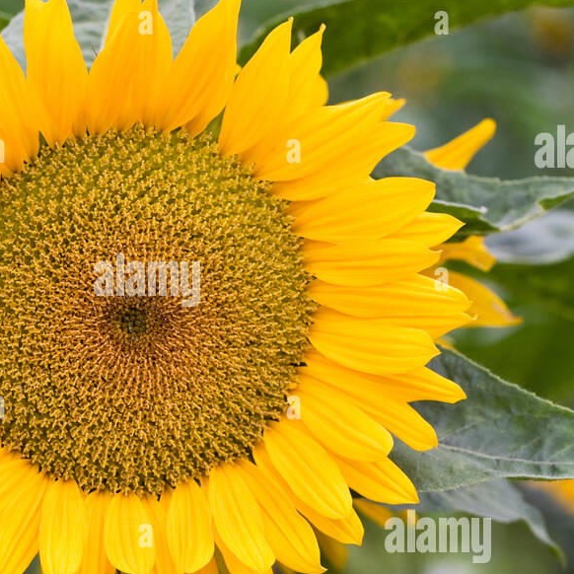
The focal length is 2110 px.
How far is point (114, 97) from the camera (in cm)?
55.1
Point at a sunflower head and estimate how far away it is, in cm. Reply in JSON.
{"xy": [138, 309], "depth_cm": 57.0}
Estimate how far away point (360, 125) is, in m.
0.543
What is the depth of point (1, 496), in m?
0.547
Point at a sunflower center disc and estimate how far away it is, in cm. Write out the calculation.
Position in the image: (126, 313)
Edges: (85, 488), (176, 132)
Apparent size = sqrt((176 - 85)^2 + (488 - 132)^2) = 367 px
Actual size ≈ 9.8 cm
Distance from the camera = focal length * actual size / apparent size = 2110 * 9.8 / 367 = 56.3 cm
